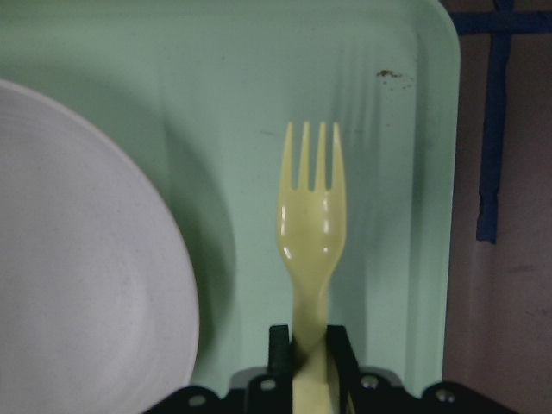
Prompt: How far does pixel (184, 58) lie from the point of view of this shot?
Response: 17.2 cm

Prompt: More than 8.5 cm between the camera and pixel (197, 222)? Write 1 for yes and 0 for no.
Response: 1

Prompt: Estimate the real-world distance between pixel (448, 45) and pixel (185, 104).
Response: 11.6 cm

